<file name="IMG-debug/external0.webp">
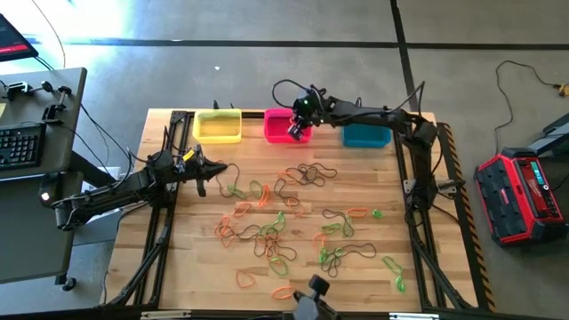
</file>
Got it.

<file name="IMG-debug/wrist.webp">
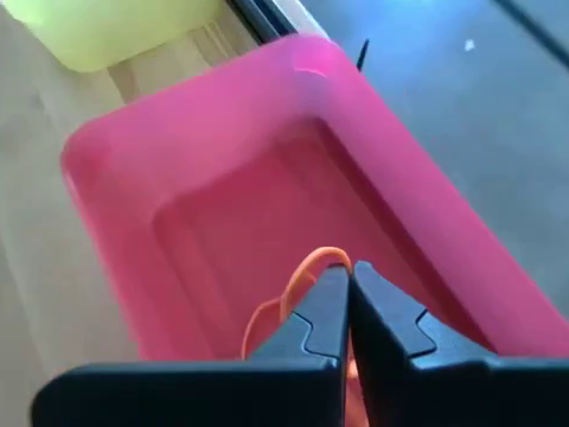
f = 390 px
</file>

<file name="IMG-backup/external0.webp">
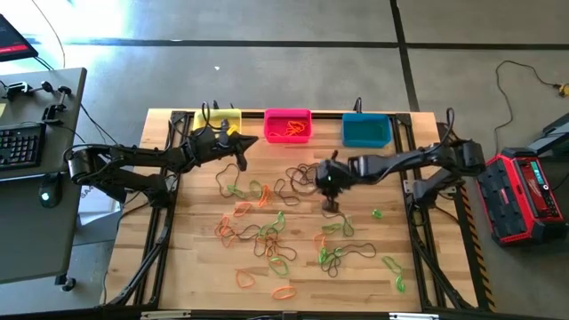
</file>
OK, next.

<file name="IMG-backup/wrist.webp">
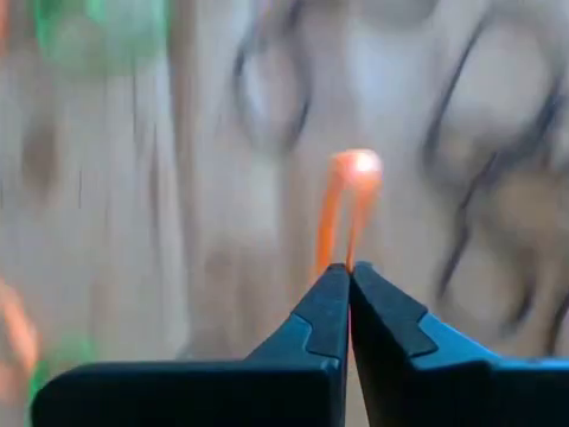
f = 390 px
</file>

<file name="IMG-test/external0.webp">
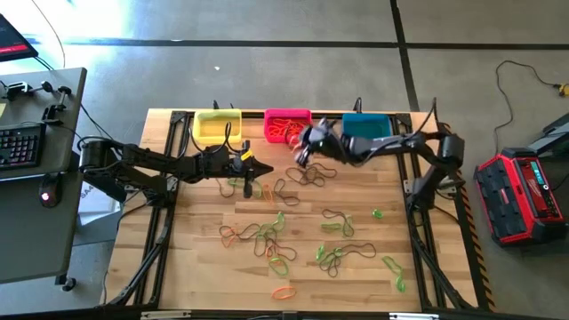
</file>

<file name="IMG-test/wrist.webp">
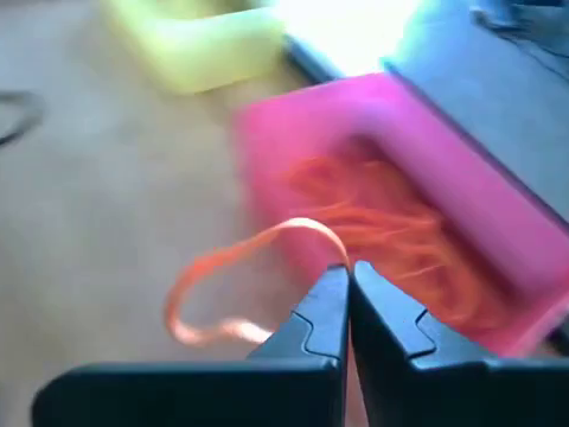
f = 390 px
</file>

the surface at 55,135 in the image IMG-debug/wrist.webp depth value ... 23.8 centimetres
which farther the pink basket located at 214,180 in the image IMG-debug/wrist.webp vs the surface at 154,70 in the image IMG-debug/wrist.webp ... the surface at 154,70 in the image IMG-debug/wrist.webp
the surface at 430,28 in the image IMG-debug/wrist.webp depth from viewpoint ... 141.4 centimetres
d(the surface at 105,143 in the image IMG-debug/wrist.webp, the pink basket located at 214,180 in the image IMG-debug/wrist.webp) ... 6.5 centimetres
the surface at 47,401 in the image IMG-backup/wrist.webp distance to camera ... 3.7 centimetres
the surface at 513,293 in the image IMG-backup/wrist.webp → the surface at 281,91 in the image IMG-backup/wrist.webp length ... 13.5 centimetres
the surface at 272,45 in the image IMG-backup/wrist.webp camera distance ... 18.5 centimetres
